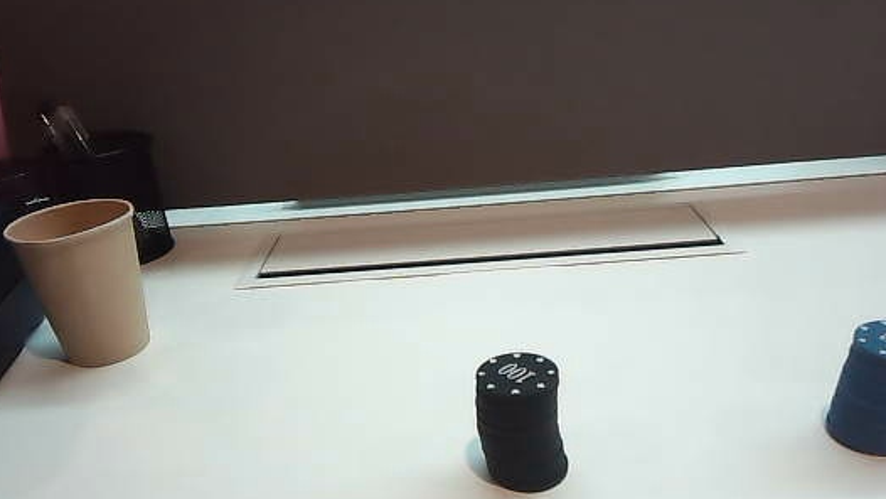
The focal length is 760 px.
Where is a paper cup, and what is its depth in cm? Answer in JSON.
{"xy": [73, 246], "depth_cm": 45.4}
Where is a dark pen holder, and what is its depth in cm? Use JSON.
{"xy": [118, 171], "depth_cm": 62.6}
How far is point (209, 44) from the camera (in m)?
0.650
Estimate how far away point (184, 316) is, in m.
0.557
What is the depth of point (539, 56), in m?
0.658
